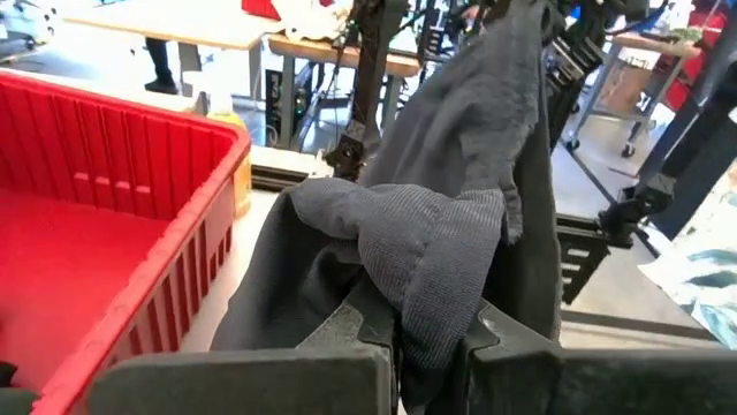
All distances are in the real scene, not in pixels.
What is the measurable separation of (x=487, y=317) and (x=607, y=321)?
2.164 m

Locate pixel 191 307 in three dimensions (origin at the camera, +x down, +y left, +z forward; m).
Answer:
(0.122, 0.230, 0.473)

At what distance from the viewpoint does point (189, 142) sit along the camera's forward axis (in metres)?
0.540

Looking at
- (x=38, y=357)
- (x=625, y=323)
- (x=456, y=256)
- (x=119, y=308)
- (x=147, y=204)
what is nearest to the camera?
(x=456, y=256)

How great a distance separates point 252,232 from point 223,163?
0.763 ft

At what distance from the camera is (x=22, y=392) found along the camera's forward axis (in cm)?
33.3

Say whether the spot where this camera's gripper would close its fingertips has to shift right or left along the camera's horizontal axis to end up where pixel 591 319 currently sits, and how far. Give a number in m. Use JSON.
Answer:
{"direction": "right", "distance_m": 1.070}

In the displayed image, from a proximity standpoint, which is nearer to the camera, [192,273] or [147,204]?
[192,273]

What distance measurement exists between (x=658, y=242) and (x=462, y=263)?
3.030 meters

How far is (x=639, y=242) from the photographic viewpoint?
2.513 metres

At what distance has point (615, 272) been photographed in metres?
2.167

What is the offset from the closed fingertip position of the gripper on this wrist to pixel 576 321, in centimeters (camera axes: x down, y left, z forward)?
(51.3, -98.3, 168.6)

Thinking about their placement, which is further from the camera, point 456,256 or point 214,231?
point 214,231

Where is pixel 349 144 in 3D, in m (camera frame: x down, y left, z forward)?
(-0.127, 0.042, 0.714)

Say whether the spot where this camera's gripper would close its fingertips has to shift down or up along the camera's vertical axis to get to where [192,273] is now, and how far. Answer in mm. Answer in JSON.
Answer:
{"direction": "down", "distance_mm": 55}

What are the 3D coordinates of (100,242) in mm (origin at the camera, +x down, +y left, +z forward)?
(48, 413, 562)

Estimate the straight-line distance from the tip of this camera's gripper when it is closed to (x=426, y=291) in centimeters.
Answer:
3.8

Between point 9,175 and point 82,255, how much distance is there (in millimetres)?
211

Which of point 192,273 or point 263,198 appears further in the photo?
point 263,198

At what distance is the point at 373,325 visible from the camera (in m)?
0.066

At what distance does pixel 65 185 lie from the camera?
1.960ft

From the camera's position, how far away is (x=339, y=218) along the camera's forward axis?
8.9 centimetres

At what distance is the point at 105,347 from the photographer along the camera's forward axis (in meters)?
0.257

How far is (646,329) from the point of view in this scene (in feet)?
6.013

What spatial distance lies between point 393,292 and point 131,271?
22.61 inches

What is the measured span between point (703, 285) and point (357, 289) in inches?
107.11

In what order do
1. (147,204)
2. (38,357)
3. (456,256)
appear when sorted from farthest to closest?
(147,204) > (38,357) > (456,256)
